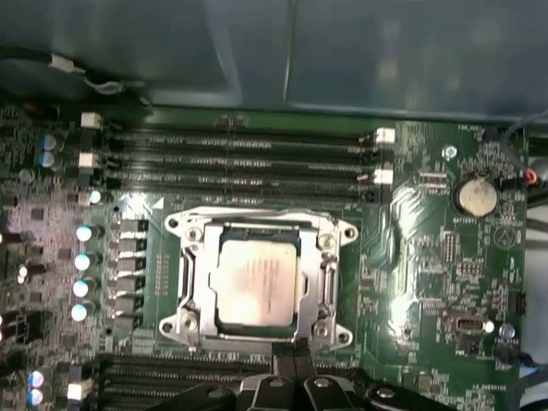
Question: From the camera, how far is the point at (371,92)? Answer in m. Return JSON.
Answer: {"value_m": 0.169}

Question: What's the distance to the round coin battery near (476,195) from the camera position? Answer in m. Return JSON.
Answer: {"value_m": 0.192}

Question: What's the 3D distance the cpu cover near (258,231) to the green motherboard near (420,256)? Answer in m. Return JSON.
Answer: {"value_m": 0.088}

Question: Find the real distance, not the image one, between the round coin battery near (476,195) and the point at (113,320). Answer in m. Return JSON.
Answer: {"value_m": 0.203}

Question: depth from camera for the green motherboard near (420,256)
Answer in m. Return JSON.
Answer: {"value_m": 0.196}

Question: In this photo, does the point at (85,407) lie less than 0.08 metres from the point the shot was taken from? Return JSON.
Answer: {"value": false}

